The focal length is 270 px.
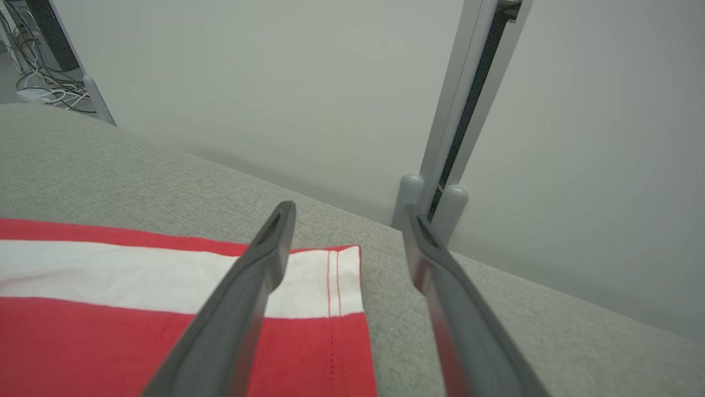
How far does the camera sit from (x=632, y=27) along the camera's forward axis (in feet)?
0.685

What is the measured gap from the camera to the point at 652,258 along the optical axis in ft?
1.061
